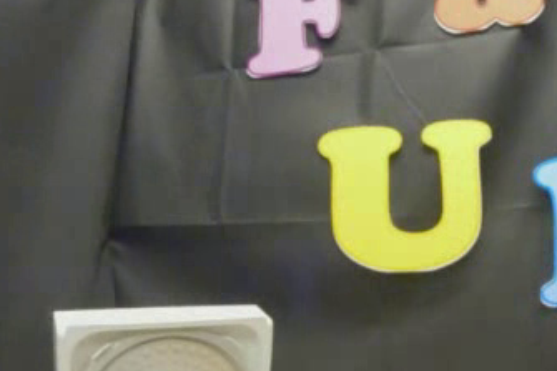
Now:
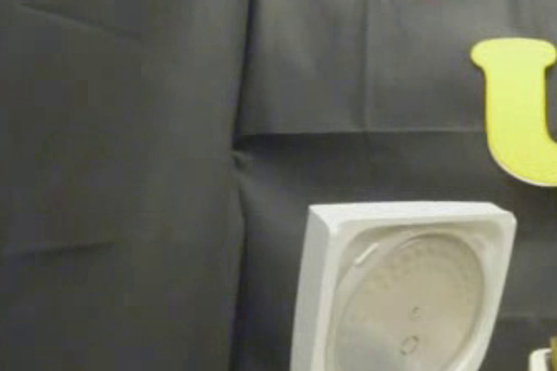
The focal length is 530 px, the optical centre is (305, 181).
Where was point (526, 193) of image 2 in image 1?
[371, 280]
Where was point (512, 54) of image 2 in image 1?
[357, 142]
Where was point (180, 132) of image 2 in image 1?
[52, 224]
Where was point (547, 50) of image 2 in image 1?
[392, 137]
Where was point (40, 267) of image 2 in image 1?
out of view
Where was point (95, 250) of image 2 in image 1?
out of view
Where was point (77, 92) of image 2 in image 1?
out of view
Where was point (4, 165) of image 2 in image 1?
out of view
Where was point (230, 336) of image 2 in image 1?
out of view
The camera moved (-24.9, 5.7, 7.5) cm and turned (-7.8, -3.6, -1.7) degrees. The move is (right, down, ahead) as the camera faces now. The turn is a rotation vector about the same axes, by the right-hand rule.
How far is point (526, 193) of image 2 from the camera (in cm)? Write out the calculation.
In image 1: (371, 280)
Lens distortion: too large to triangulate
Estimated depth ≈ 100.2 cm
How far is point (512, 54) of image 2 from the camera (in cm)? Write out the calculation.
In image 1: (357, 142)
Lens distortion: too large to triangulate
Estimated depth ≈ 103.7 cm
